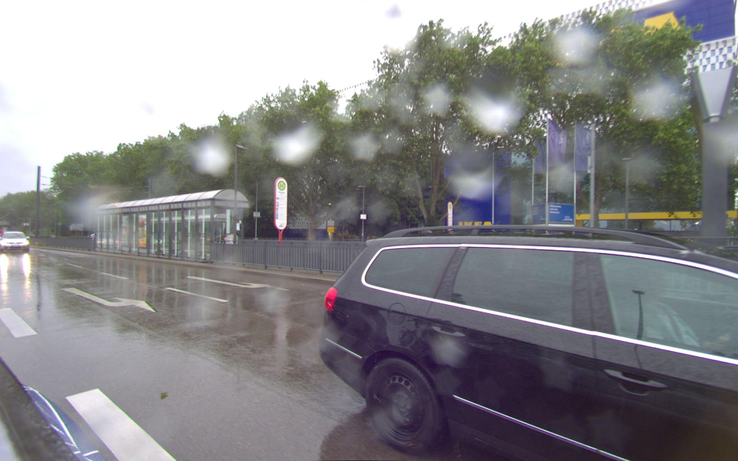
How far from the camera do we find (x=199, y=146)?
45.8 m

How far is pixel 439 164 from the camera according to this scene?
36444 mm

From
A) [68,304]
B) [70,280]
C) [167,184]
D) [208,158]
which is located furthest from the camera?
[167,184]

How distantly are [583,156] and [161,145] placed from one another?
5714 cm

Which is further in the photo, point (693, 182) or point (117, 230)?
point (693, 182)

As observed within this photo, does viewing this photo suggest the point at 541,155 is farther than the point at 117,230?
Yes

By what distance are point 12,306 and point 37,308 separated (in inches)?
36.2

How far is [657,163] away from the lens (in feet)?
87.5

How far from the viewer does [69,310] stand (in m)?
7.01

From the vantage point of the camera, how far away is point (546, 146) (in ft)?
98.9

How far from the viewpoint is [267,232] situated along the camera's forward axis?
72981 millimetres

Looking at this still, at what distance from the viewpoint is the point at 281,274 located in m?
11.8

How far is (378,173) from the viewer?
34867mm

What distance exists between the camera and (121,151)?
62.2 meters

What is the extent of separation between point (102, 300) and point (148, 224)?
13904 millimetres

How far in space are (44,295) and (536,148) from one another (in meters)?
28.2

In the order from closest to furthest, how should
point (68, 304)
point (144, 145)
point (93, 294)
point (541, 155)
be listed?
1. point (68, 304)
2. point (93, 294)
3. point (541, 155)
4. point (144, 145)

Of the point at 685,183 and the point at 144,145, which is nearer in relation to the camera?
the point at 685,183

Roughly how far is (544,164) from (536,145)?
183 cm

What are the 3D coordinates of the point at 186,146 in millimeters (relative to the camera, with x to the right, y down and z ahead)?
(-24899, -11381, 54089)

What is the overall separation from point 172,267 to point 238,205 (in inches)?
144

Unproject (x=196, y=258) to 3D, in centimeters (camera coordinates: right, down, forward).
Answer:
(-737, 127, 1691)

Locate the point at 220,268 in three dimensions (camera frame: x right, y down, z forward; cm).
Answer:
(-525, 141, 1411)
